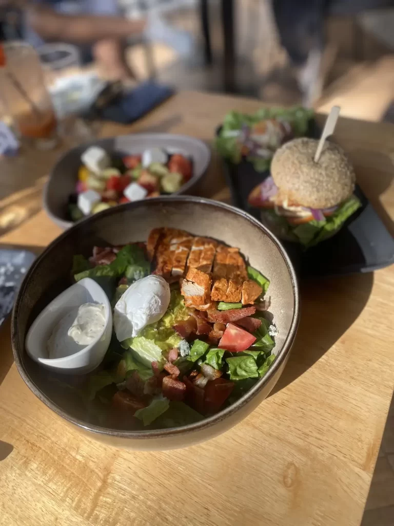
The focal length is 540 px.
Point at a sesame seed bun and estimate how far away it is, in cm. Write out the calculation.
Pixel: (312, 174)
Opposite edges: (272, 162), (354, 185)
Size in the image = √((354 − 272)² + (185 − 162)²) = 85 px
True size ≈ 8.7 cm
Distance = focal length × true size ÷ size in the image = 540 × 8.7 ÷ 85 = 55.3 cm
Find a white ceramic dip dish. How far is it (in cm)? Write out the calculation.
Pixel: (55, 316)
Opposite edges: (50, 368), (96, 283)
Size in the image = √((96 − 50)² + (368 − 283)²) = 97 px
True size ≈ 8.0 cm
Distance = focal length × true size ÷ size in the image = 540 × 8.0 ÷ 97 = 44.5 cm
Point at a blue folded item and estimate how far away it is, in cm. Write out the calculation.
Pixel: (136, 102)
Opposite edges: (102, 118), (171, 88)
Size in the image = √((171 − 102)² + (118 − 88)²) = 75 px
True size ≈ 11.5 cm
Distance = focal length × true size ÷ size in the image = 540 × 11.5 ÷ 75 = 82.8 cm
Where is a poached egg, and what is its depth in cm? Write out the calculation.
Pixel: (140, 306)
Opposite edges: (116, 336), (164, 279)
Size in the image = √((164 − 116)² + (336 − 279)²) = 75 px
True size ≈ 6.2 cm
Distance = focal length × true size ÷ size in the image = 540 × 6.2 ÷ 75 = 44.6 cm
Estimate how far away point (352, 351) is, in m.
0.475
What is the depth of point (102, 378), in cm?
44.2
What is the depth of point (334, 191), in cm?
54.3
